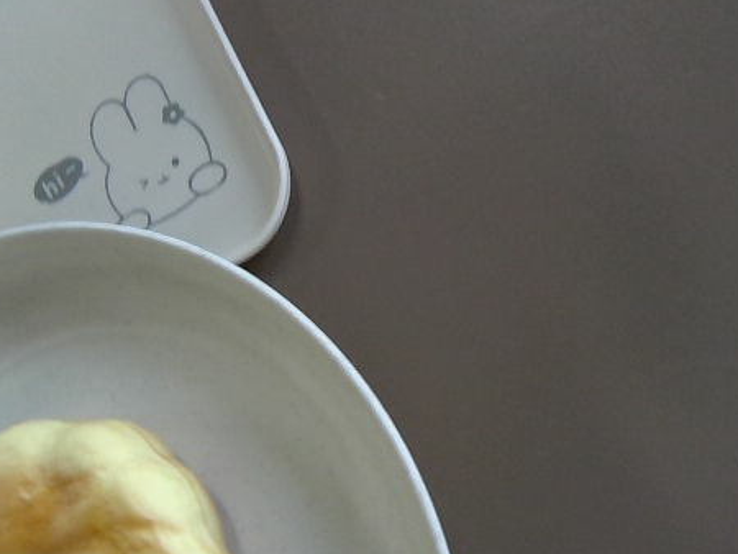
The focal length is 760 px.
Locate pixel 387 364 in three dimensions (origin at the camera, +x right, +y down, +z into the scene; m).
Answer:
(0.008, 0.035, 0.299)

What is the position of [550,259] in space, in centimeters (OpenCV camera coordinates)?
(6.8, -0.6, 28.2)

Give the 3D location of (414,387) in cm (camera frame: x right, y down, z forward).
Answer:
(1.8, 4.3, 29.6)

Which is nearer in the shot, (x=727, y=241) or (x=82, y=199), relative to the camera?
(x=727, y=241)

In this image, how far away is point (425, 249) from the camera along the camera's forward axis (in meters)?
0.30

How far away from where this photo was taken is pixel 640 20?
0.28m

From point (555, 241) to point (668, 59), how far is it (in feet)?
0.26

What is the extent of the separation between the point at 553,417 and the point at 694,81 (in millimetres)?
133

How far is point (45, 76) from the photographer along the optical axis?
1.153ft

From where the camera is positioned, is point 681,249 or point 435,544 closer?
point 435,544

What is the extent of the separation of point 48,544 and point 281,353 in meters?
0.07

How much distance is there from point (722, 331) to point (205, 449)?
0.18m

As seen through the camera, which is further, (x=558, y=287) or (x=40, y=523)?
(x=558, y=287)

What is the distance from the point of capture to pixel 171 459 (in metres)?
0.19

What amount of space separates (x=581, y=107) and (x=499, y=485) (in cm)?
14.5

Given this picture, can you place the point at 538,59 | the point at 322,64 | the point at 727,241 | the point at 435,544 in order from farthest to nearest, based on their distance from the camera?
1. the point at 322,64
2. the point at 538,59
3. the point at 727,241
4. the point at 435,544

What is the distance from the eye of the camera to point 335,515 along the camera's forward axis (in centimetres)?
18.6

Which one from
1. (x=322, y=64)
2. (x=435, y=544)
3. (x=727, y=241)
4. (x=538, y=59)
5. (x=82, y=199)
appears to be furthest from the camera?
(x=82, y=199)

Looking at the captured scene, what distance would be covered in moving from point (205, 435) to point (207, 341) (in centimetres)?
2.5

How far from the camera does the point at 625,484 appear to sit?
0.27 meters

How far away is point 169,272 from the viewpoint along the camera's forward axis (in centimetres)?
18.8

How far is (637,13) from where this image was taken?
27.5 cm

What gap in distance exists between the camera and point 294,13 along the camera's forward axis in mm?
318
